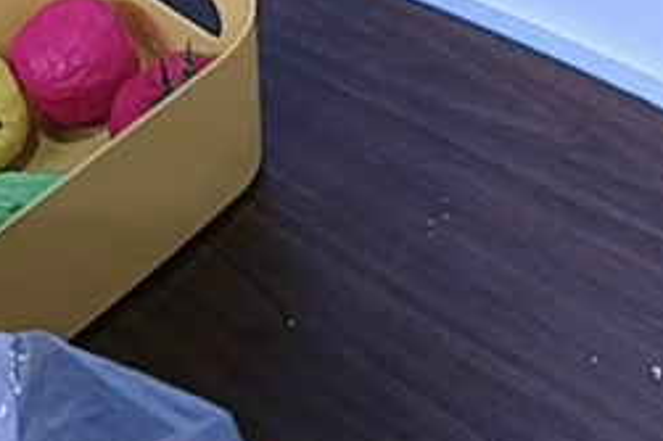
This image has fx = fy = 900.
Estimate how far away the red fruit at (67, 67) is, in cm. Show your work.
True span: about 6.7 cm
Endpoints: (27, 94), (126, 28)
Span in the image = sqrt((126 - 27)^2 + (94 - 28)^2) = 119 px
Distance = focal length * true span / span in the image = 900 * 6.7 / 119 = 50.7 cm
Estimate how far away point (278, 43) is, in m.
0.545
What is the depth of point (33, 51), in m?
0.484
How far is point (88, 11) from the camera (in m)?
0.482
